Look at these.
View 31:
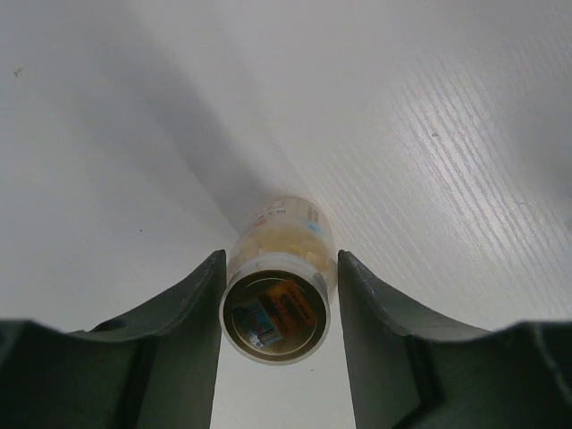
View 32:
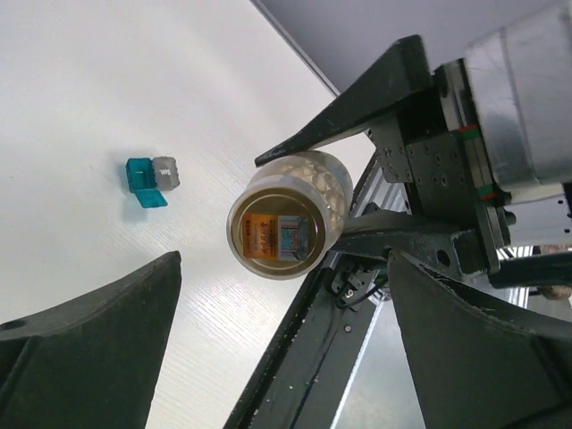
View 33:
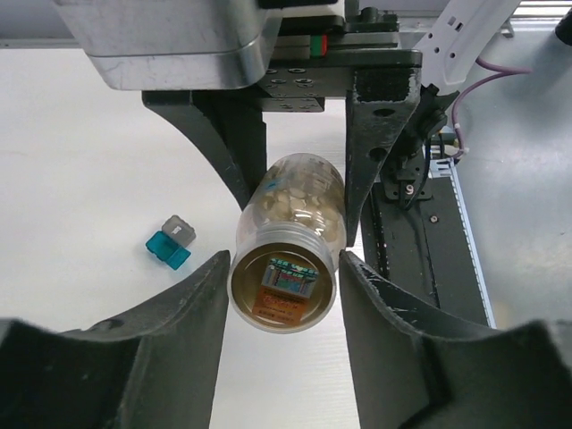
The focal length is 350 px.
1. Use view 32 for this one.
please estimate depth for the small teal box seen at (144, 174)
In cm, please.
41.7 cm.
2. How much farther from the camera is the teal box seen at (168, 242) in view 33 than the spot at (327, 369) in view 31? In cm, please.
22.8 cm.
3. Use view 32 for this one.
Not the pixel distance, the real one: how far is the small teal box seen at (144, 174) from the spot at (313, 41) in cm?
47.0 cm.
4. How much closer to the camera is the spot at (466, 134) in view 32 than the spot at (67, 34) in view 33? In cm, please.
52.9 cm.
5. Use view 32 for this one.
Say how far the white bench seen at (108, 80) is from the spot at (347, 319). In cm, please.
47.9 cm.
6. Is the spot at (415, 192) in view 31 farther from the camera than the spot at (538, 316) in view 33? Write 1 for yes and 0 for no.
0
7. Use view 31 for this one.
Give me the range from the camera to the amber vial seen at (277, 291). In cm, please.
12.1 cm.
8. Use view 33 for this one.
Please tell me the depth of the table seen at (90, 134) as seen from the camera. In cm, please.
54.8 cm.
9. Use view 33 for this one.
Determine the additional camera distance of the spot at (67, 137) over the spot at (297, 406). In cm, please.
14.0 cm.
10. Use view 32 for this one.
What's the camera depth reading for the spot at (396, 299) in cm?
13.7 cm.
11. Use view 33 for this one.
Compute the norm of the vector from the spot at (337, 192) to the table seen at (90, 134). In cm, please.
51.3 cm.
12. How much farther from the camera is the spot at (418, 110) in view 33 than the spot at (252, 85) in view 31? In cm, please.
22.7 cm.
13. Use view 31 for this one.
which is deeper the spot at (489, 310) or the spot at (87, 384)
The spot at (489, 310).
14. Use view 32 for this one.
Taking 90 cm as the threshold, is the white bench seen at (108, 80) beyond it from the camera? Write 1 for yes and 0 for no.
0
